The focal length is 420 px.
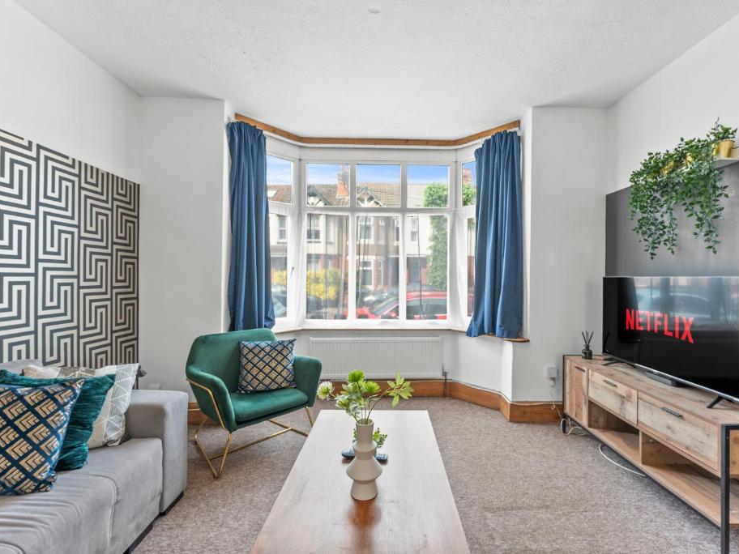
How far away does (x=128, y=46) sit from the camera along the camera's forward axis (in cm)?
288

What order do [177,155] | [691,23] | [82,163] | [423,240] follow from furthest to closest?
[423,240] > [177,155] > [82,163] > [691,23]

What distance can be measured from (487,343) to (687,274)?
1833mm

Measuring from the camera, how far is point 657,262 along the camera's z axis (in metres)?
2.98

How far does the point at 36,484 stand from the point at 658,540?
2.77 meters

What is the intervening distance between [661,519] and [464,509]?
105 centimetres

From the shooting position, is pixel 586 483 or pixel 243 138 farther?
pixel 243 138

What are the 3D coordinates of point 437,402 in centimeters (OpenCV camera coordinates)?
(70, 128, 427)

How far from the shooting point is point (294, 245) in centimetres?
458

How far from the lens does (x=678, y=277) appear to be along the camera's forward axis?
2456 mm

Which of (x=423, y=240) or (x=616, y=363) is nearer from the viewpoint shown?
(x=616, y=363)

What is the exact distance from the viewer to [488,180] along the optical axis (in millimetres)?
4097

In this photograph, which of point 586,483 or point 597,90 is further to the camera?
point 597,90

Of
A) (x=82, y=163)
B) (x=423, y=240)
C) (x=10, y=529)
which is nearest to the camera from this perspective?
(x=10, y=529)

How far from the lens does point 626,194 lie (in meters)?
3.35

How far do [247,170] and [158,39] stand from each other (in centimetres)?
125

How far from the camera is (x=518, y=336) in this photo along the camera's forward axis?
12.5ft

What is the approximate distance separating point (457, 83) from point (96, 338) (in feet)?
10.8

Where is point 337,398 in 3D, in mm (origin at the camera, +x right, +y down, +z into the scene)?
(-134, 519, 1812)

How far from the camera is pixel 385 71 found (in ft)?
10.1

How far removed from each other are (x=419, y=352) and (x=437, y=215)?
5.00ft

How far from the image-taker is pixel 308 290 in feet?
15.2

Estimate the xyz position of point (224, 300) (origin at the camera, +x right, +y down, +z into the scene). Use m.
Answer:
(-1.27, 0.20, 3.75)
